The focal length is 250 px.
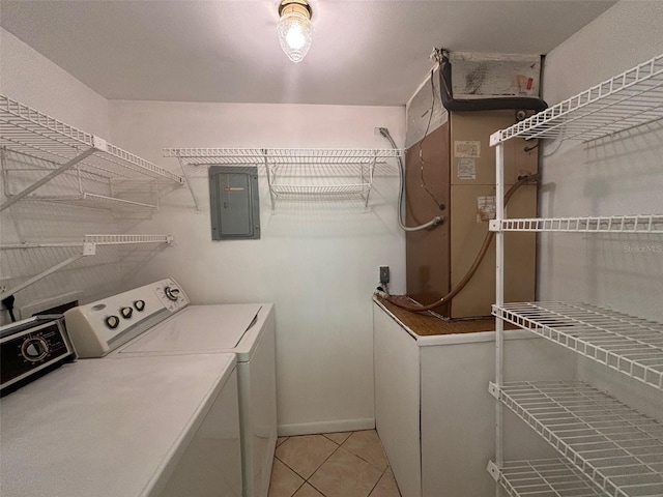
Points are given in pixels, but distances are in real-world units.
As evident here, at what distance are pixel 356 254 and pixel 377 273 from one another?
0.22 meters

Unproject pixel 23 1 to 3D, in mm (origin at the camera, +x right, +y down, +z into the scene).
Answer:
(-1201, -963, 962)

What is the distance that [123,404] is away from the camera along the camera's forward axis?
27.3 inches

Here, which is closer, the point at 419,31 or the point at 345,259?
the point at 419,31

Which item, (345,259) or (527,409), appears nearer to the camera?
(527,409)

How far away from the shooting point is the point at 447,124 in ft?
4.20

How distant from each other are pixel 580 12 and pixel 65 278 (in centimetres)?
278

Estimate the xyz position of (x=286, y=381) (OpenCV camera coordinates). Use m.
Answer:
(-0.33, 0.97, 1.81)

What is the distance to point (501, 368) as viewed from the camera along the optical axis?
108 centimetres

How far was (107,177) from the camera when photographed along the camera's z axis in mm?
1688

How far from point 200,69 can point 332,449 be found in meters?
2.50

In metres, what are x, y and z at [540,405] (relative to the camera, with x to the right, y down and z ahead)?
(0.89, 0.67, 1.05)

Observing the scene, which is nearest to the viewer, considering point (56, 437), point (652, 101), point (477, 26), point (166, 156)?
point (56, 437)

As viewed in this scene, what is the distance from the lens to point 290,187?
1.75 meters

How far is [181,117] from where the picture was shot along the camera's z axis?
1704 millimetres

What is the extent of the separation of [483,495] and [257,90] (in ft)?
8.25

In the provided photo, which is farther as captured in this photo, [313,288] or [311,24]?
[313,288]

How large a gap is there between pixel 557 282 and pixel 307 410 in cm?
177

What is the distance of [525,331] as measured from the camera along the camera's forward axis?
1.14m

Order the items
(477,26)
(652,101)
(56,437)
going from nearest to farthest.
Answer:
(56,437) < (652,101) < (477,26)

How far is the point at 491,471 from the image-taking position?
1.10 m

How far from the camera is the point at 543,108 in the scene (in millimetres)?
1252

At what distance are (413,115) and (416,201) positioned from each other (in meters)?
0.59
